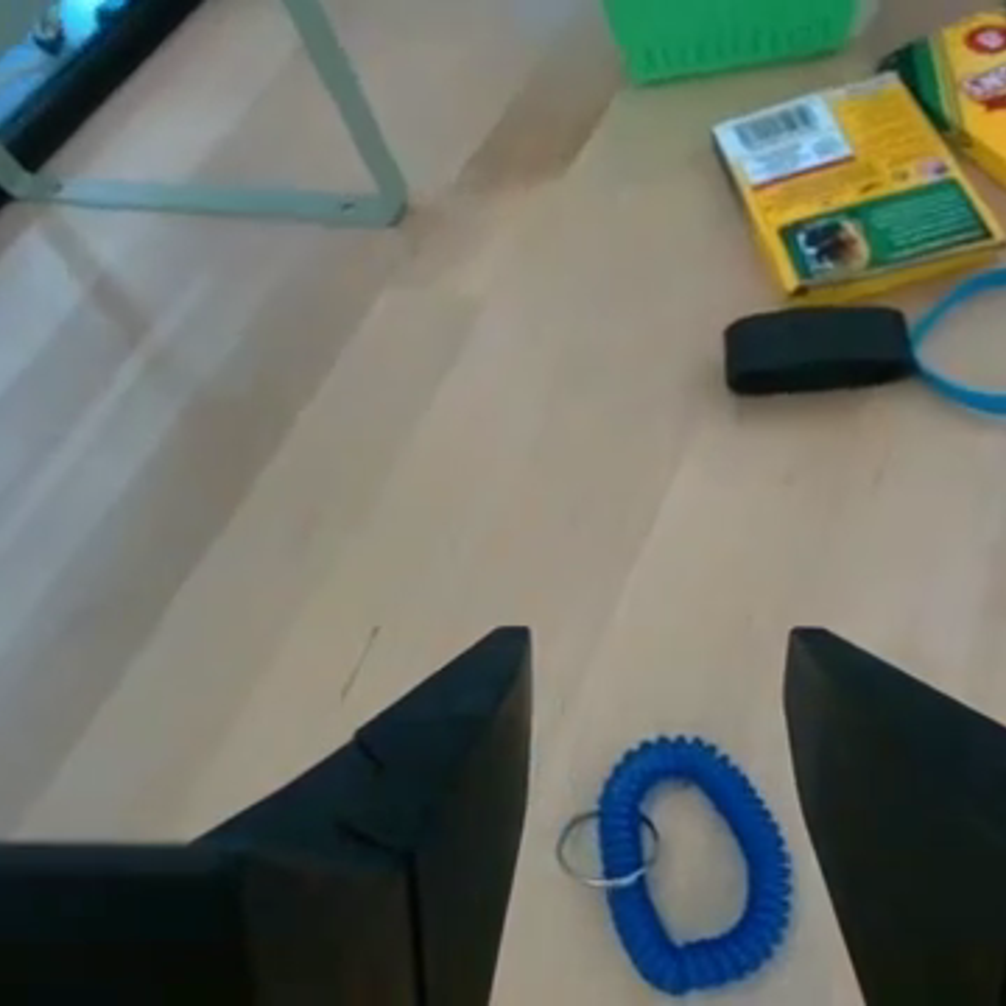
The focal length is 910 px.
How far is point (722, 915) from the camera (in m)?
0.210
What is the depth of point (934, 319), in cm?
28.9
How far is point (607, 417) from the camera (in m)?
0.296
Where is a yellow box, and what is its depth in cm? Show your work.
Location: (873, 219)
Edges: (753, 225), (955, 158)
Apparent size = sqrt((955 - 753)**2 + (225 - 158)**2) = 213 px
Physical size ~ 7.2 cm
Distance = focal length * physical size / apparent size = 910 * 7.2 / 213 = 30.8 cm
